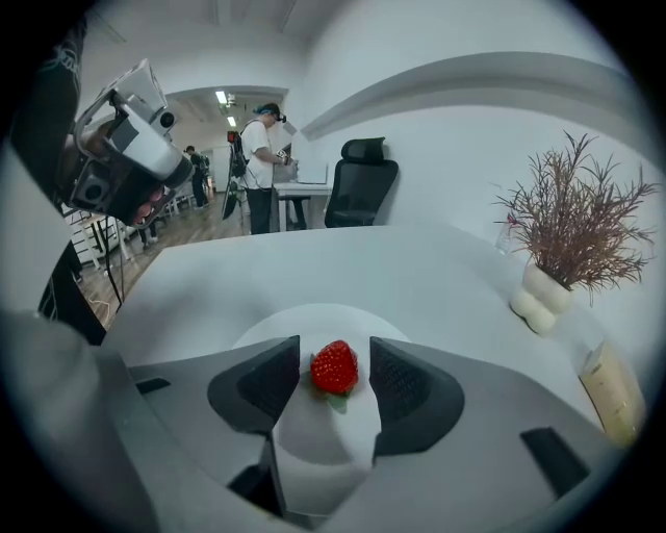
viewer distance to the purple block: Purple block not visible.
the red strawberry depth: 0.087 meters.
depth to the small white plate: 0.141 meters.
